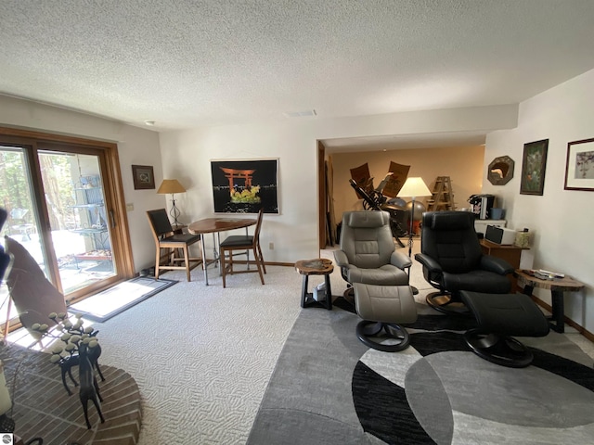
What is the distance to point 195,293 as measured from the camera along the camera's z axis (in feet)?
10.3

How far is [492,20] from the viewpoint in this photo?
139cm

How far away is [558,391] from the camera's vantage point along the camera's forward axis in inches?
62.6

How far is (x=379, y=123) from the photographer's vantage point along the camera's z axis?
340cm

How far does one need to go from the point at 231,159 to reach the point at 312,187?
140 cm

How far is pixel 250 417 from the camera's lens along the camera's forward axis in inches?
58.6

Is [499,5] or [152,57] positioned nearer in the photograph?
[499,5]

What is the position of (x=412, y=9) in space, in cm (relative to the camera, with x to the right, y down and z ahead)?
(61, -112, 129)

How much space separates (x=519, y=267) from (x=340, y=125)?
285 centimetres

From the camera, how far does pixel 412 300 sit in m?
2.05

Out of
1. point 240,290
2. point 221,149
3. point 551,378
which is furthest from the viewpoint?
point 221,149

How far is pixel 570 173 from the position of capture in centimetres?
228

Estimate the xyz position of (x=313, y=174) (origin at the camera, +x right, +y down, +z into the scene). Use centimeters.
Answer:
(25, -74, 379)

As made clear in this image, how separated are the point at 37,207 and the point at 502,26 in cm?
434

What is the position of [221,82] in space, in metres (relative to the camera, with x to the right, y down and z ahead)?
(-0.67, -1.24, 2.18)

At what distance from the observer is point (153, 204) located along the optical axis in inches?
161

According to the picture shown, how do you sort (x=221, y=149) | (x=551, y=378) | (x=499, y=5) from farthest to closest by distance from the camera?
(x=221, y=149) > (x=551, y=378) > (x=499, y=5)

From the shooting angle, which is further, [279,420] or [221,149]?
[221,149]

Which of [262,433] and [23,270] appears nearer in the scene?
[262,433]

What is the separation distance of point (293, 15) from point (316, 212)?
2.76 m

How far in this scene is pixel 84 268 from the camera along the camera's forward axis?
3338 mm

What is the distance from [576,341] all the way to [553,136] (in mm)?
1939

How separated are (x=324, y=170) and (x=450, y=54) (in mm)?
2875
